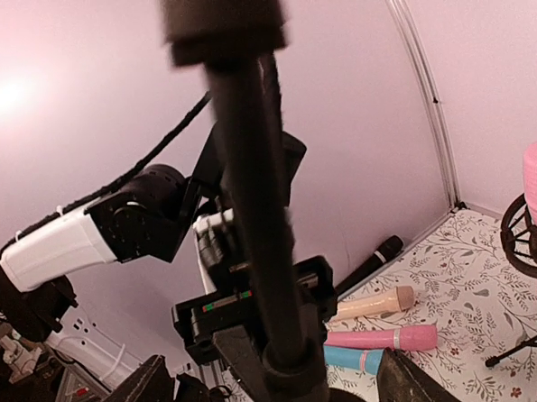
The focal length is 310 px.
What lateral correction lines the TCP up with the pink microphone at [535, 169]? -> 17.5 cm to the right
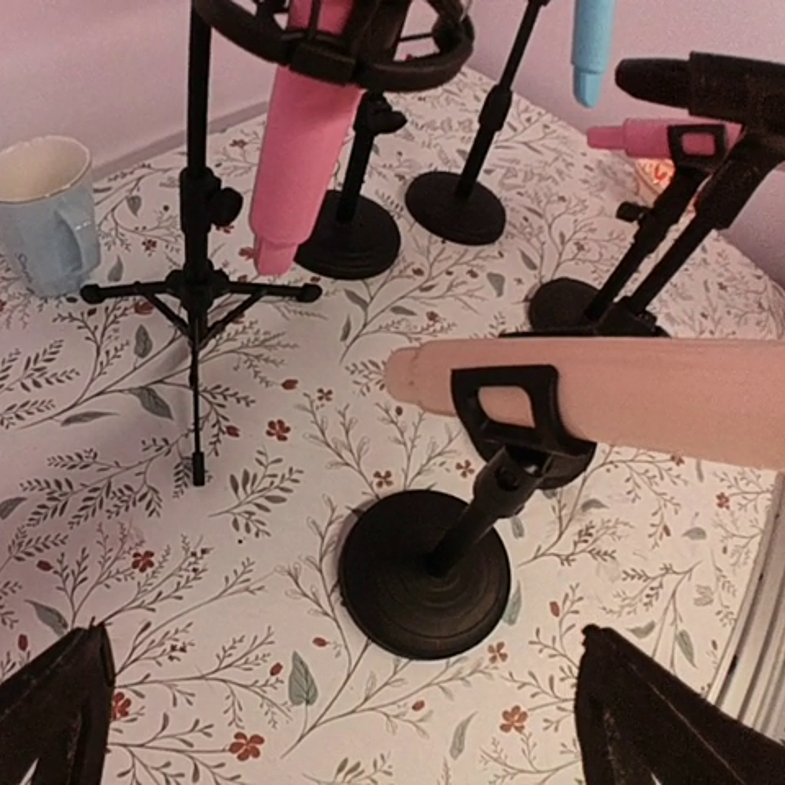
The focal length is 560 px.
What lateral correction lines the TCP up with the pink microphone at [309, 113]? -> 1.2 cm to the left
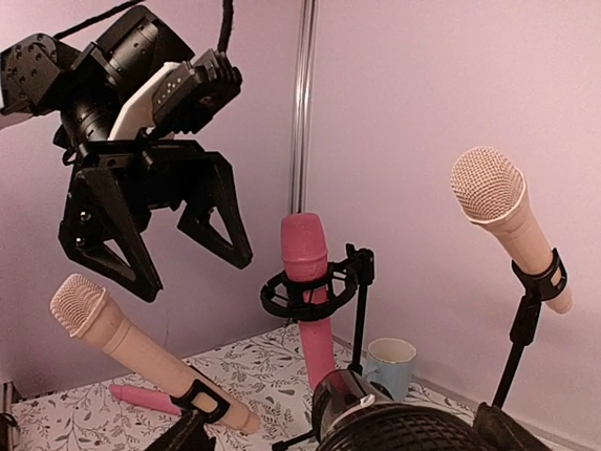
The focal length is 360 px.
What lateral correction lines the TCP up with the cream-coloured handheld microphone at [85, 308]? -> 18.9 cm to the left
